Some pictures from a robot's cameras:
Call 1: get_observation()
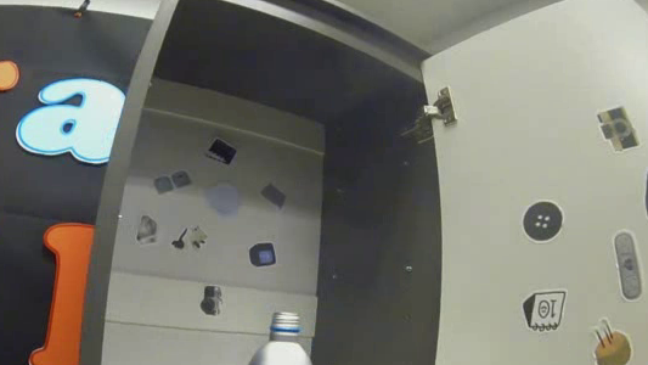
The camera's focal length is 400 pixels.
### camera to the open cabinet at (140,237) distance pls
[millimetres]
505 mm

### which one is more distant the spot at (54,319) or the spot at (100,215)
The spot at (54,319)

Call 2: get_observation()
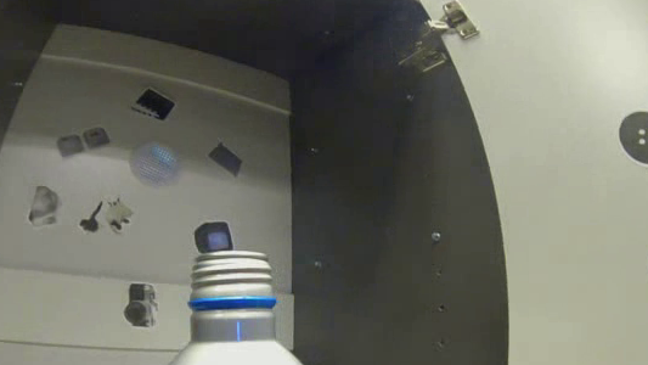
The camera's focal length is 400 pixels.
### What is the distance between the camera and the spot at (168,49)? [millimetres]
490 mm

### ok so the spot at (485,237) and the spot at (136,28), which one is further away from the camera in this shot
The spot at (136,28)

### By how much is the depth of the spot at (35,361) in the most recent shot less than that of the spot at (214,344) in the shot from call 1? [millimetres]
263 mm

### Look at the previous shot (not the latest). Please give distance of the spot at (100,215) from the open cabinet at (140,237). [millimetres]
314 mm

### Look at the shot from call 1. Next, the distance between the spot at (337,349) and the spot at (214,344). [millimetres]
185 mm

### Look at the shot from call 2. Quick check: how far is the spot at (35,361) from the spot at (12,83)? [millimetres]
310 mm

